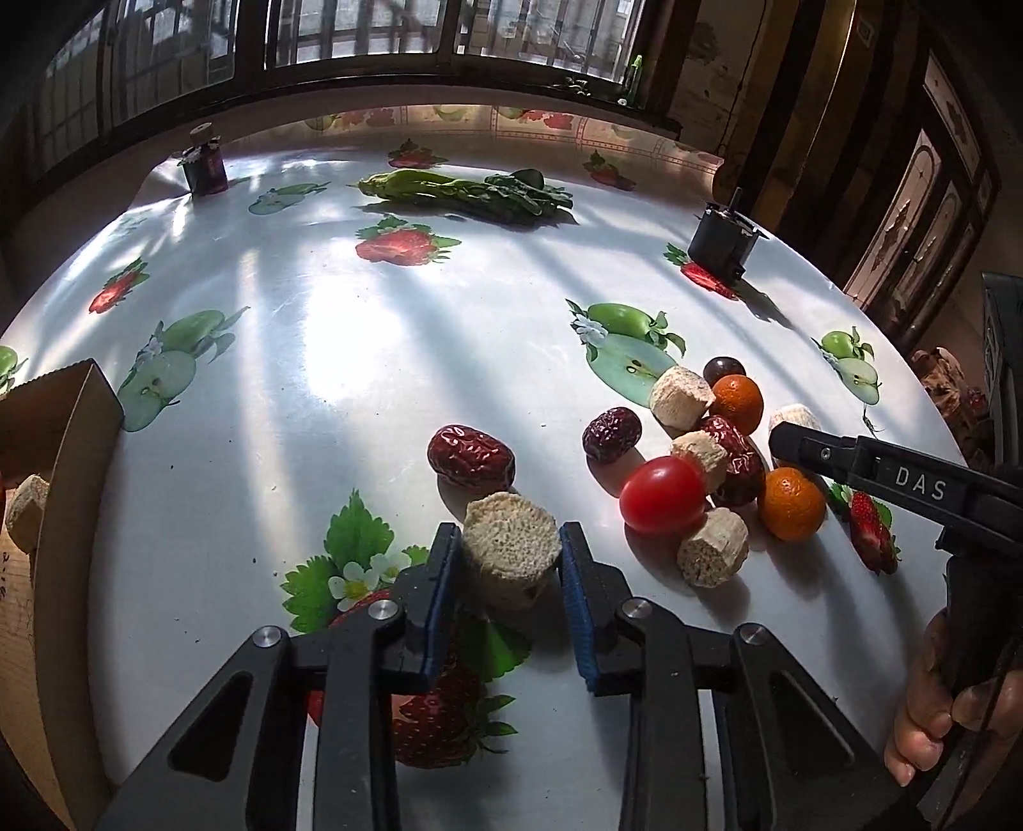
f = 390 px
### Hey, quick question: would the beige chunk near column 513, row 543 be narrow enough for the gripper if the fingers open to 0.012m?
No.

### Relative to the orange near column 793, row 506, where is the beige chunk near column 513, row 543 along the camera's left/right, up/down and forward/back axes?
Left 0.119m, down 0.000m, back 0.023m.

